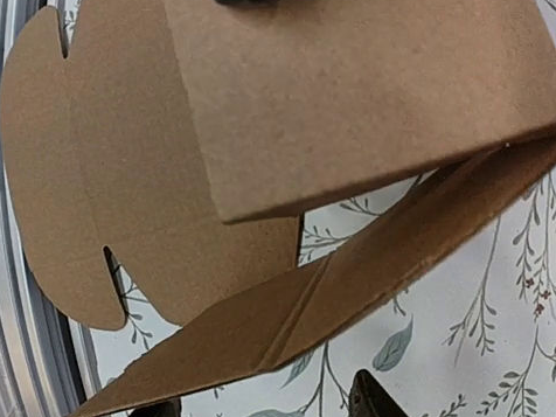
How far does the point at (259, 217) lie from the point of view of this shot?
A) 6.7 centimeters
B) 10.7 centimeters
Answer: A
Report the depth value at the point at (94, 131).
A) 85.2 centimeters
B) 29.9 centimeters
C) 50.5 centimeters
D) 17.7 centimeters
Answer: D
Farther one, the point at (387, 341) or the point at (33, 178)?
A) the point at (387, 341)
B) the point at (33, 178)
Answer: B
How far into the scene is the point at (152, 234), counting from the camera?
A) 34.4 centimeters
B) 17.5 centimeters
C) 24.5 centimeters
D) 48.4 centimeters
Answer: B
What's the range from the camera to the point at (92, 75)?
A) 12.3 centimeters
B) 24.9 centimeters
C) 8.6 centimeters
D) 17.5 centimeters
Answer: D
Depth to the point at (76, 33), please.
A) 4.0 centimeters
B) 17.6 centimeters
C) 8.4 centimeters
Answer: B
